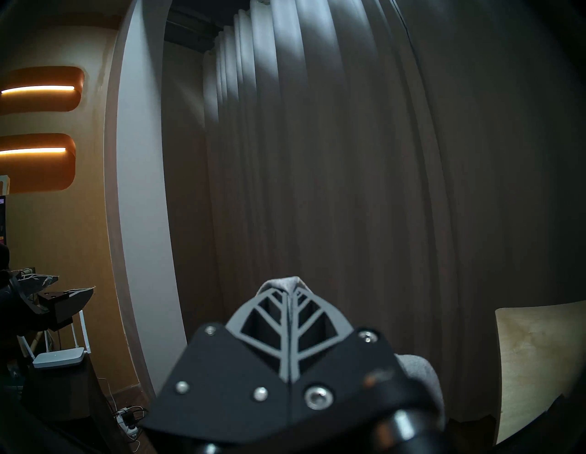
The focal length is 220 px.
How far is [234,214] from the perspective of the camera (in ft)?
5.900

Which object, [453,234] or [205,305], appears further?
[205,305]

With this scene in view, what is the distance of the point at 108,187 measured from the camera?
1.069m

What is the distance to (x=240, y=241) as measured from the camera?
176.5cm

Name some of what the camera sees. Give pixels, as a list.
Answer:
- grey garment [287, 283]

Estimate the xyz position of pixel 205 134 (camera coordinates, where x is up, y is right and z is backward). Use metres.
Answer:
(0.901, -0.834, -2.122)

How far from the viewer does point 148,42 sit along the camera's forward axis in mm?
943

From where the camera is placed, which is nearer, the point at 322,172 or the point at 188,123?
the point at 322,172

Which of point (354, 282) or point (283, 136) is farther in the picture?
point (283, 136)

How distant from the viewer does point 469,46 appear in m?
0.677

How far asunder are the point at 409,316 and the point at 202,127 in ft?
7.503

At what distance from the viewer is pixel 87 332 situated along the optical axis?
1.129 m

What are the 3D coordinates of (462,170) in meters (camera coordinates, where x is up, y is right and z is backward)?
(0.211, 0.652, -0.759)

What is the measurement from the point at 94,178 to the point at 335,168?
4.872 ft

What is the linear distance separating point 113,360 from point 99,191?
1.105 metres

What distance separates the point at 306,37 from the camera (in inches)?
47.01

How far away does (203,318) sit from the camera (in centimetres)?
193.3

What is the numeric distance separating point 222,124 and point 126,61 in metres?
1.031
